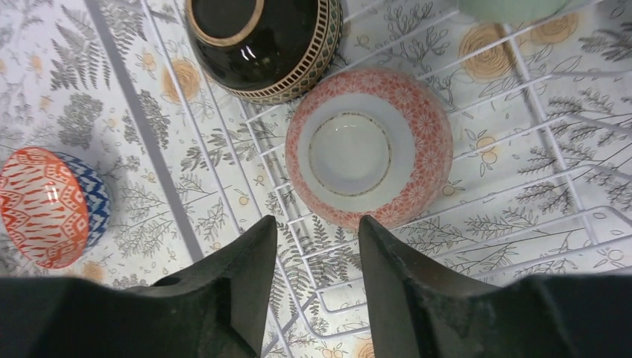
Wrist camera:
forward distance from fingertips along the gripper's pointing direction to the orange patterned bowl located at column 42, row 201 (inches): 4.7
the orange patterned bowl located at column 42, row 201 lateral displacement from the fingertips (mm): left 294
